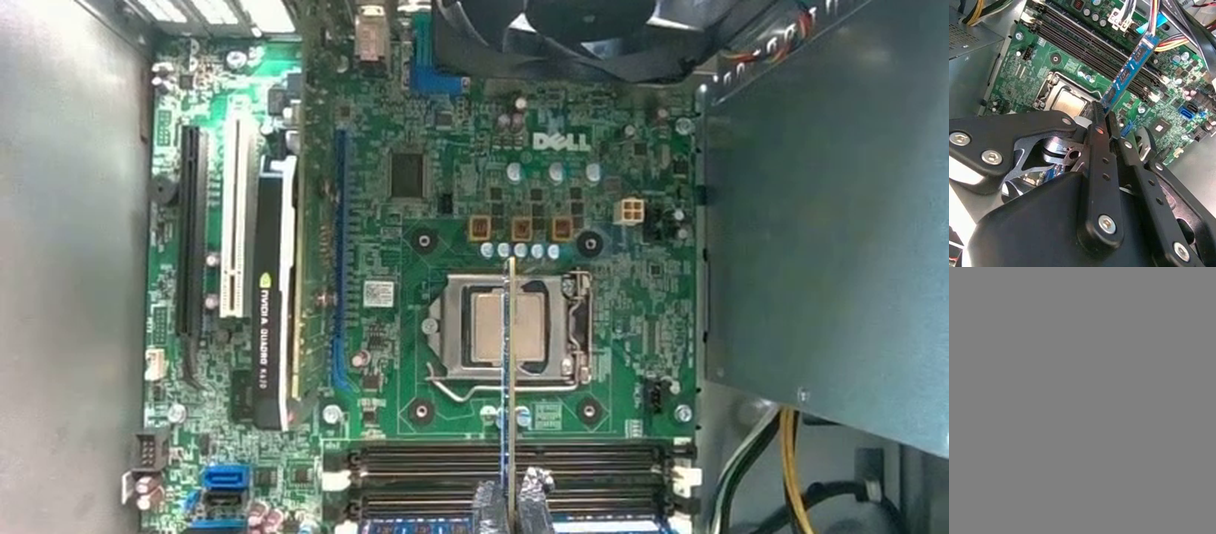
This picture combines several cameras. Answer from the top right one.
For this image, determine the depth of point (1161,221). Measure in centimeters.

7.6 centimeters

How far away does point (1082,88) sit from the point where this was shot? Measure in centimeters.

25.0 centimeters

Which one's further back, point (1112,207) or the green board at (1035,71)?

the green board at (1035,71)

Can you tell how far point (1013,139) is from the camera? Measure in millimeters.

87 millimeters

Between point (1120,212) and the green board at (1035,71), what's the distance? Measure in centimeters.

21.0 centimeters

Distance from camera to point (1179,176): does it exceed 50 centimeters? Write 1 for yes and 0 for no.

0

